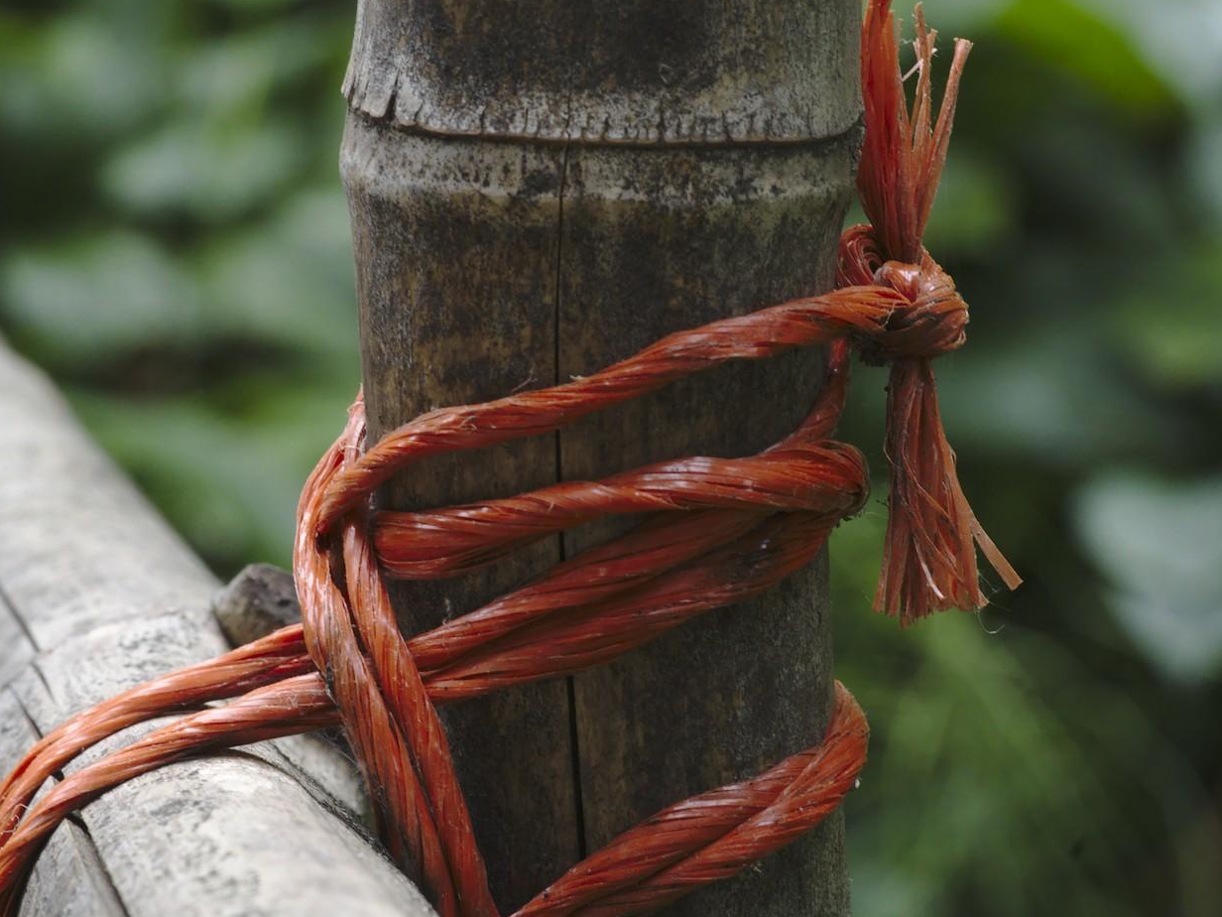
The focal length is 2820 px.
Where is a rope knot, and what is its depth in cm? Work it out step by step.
Pixel: (918, 313)
Endpoints: (885, 364), (937, 266)
Apparent size = √((937 - 885)² + (364 - 266)²) = 111 px
True size ≈ 1.3 cm
Distance = focal length × true size / apparent size = 2820 × 1.3 / 111 = 33.0 cm
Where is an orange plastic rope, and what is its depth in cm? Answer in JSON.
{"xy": [566, 601], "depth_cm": 32.0}
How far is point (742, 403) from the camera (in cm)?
32.3
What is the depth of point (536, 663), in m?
0.32
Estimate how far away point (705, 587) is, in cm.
32.2
